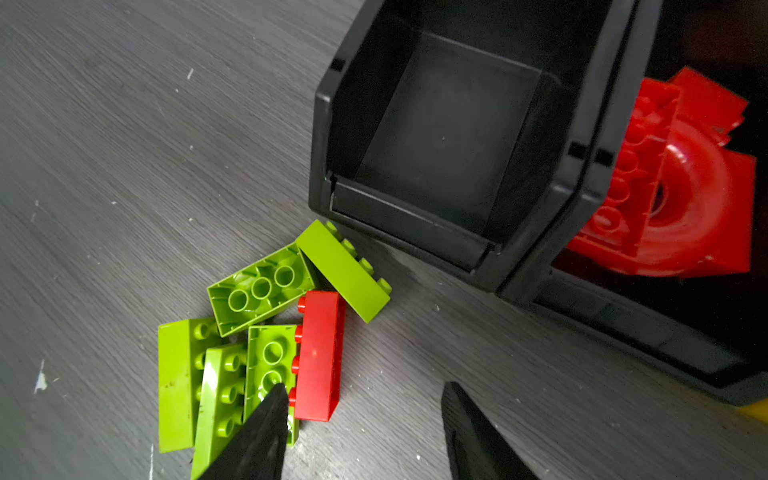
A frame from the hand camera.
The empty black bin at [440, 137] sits 0.172 m from the gripper's fingertips.
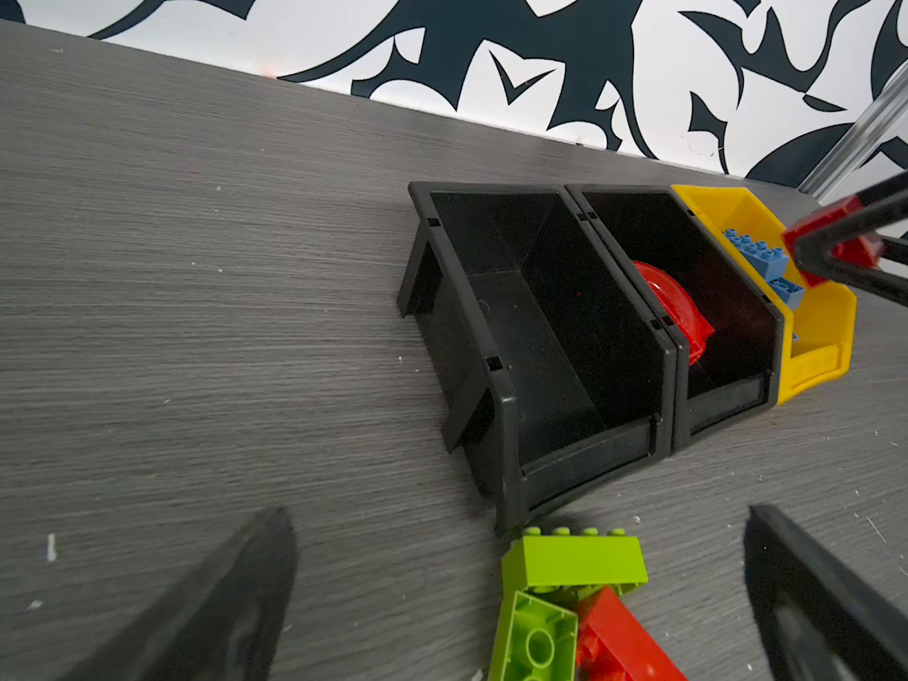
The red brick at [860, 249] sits 0.229 m from the gripper's fingertips.
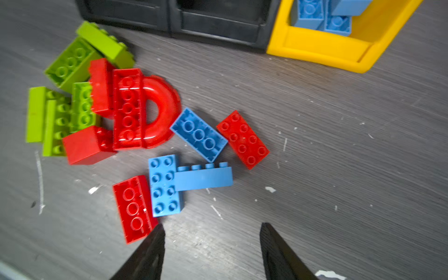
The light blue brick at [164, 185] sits 0.106 m from the gripper's fingertips.
